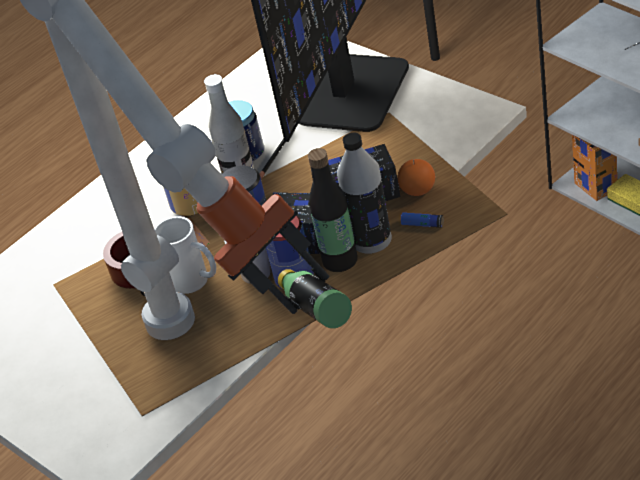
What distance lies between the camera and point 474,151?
244.3 centimetres

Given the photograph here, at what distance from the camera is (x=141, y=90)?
178.2 centimetres

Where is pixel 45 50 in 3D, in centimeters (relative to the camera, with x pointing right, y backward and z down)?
(-88.9, -444.5, -61.3)

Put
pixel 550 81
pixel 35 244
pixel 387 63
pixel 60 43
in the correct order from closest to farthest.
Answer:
pixel 60 43 < pixel 35 244 < pixel 387 63 < pixel 550 81

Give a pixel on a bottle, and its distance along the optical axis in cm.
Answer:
(364, 196), 220.8 cm

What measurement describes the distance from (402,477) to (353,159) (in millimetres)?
1037

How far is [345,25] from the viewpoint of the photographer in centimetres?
252.5

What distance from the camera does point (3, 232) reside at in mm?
3811

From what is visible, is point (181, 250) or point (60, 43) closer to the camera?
point (60, 43)

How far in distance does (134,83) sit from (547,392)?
1.601m

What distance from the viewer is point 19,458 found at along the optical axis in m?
3.202

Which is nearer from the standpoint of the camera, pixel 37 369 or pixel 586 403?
pixel 37 369

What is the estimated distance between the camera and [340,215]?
7.206 feet

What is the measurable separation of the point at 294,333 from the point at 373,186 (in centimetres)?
26.9

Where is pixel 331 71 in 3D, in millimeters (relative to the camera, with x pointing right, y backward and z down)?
(21, -2564, -315)

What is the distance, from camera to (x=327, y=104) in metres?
2.593

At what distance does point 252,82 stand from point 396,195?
48.1cm

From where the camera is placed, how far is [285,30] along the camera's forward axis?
89.32 inches
